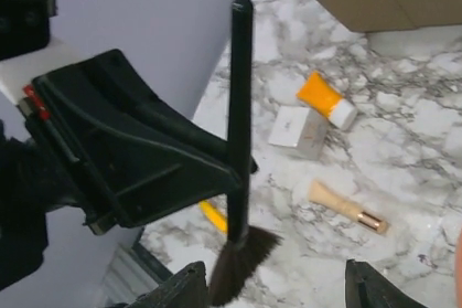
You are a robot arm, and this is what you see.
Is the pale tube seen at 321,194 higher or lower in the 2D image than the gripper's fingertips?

Higher

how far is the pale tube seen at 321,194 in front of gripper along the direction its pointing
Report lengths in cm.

30.2 centimetres

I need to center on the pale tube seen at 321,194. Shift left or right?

Right

